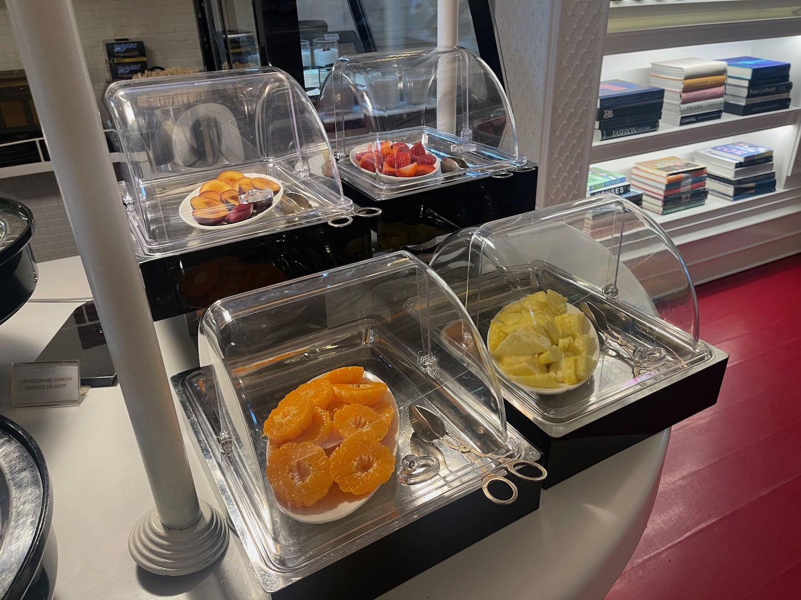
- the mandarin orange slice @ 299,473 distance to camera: 780 mm
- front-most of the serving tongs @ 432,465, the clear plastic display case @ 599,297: the serving tongs
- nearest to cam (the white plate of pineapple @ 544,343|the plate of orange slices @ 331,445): the plate of orange slices
